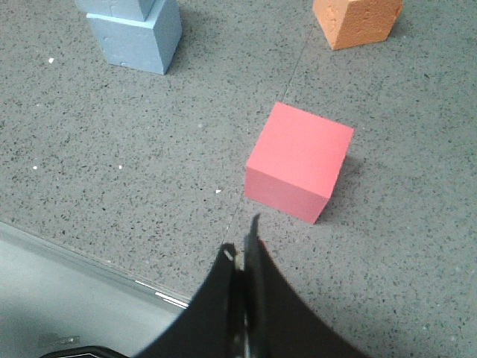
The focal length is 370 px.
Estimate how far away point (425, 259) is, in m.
0.286
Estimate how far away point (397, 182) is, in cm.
31.5
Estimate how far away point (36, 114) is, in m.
0.345
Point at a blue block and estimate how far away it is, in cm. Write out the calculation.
Pixel: (139, 45)
Edge pixels: (102, 48), (181, 32)
Span in pixels = √((181 - 102)² + (48 - 32)²) = 81 px
Physical span ≈ 7.9 cm
Depth = focal length × physical span / span in pixels = 370 × 7.9 / 81 = 36.1 cm
